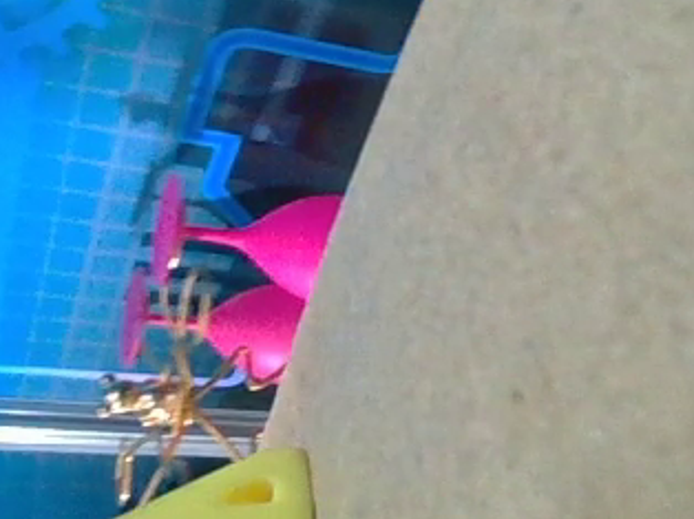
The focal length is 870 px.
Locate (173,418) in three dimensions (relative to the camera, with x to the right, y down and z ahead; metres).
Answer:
(-0.109, 0.099, 0.551)

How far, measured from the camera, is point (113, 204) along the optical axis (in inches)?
27.67

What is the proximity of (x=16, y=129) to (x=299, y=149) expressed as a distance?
0.213m

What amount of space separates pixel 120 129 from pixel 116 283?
200 millimetres

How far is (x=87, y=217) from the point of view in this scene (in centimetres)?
71.2

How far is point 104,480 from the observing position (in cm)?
95.3

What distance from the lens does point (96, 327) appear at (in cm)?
84.4

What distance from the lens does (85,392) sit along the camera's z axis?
93.4 cm

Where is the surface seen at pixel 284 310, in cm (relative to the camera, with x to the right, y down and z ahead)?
(-4.6, 3.6, 63.9)

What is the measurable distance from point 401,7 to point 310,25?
63 millimetres

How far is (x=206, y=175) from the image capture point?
69.0 centimetres

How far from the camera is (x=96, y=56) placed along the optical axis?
1.891ft

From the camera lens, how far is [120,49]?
574 mm

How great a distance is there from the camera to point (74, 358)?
88.3 cm

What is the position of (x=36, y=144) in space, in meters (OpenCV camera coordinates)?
(-0.234, -0.086, 0.637)
